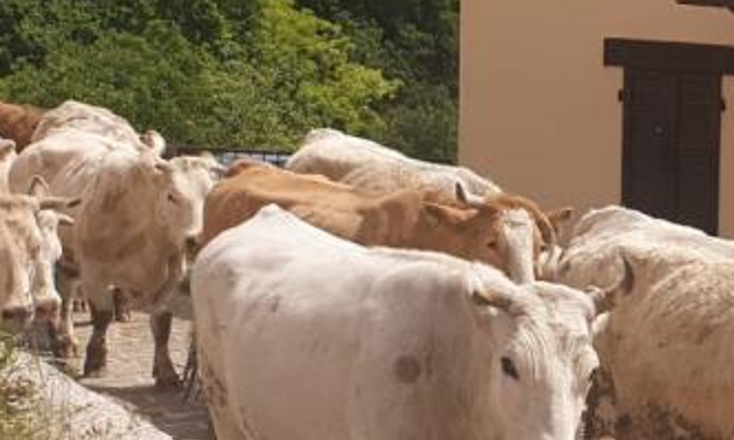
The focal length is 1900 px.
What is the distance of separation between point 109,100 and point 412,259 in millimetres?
20954

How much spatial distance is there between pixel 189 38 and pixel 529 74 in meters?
24.8

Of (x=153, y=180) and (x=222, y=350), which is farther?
(x=153, y=180)

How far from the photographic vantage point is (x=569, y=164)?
59.4ft

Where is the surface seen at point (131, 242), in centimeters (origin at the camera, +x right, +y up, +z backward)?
(-178, -17, -1458)

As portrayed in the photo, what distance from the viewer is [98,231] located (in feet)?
48.1

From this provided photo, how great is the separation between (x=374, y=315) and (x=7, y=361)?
60.2 inches

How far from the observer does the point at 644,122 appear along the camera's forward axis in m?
16.9

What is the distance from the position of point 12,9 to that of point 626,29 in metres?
28.2

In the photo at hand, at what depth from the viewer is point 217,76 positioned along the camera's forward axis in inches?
1271

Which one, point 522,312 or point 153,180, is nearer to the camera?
point 522,312

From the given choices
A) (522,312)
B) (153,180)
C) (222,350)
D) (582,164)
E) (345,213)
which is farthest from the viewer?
(582,164)

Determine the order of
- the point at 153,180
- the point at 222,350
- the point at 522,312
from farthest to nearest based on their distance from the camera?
1. the point at 153,180
2. the point at 222,350
3. the point at 522,312

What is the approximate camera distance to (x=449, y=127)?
114 ft

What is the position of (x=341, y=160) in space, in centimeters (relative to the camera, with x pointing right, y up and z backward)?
(-20, 48, -1539)

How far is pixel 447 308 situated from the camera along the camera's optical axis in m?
7.67

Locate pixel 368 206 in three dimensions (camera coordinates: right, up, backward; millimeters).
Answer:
(8, 84, -12068)

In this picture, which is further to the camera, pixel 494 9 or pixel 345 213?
pixel 494 9

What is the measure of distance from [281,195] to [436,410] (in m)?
5.01

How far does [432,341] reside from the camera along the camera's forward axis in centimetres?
761

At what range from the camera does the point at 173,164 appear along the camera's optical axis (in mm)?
14612

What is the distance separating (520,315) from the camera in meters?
7.22

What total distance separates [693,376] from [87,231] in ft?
21.0
